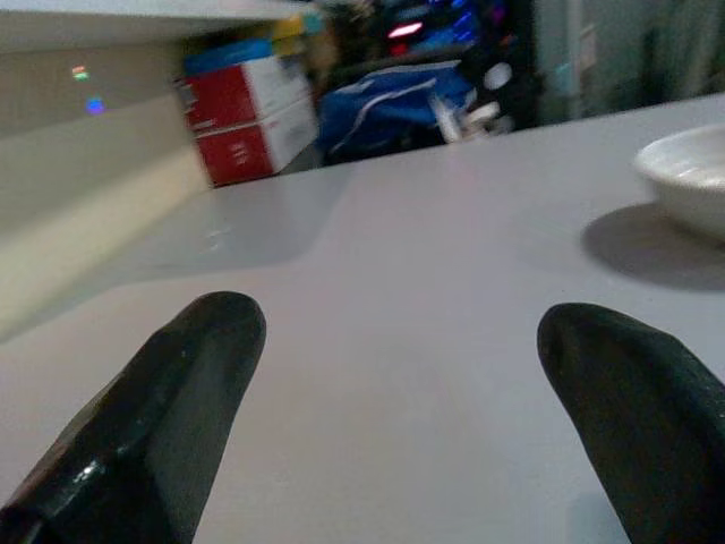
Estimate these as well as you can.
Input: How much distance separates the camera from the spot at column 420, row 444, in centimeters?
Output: 24.0 cm
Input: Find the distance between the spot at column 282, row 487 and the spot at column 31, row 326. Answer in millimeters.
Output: 425 mm
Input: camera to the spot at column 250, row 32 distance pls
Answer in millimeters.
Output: 885 mm
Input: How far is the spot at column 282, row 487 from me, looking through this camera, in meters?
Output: 0.236 m
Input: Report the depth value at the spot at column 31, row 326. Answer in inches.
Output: 19.9 in
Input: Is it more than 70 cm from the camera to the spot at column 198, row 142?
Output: Yes
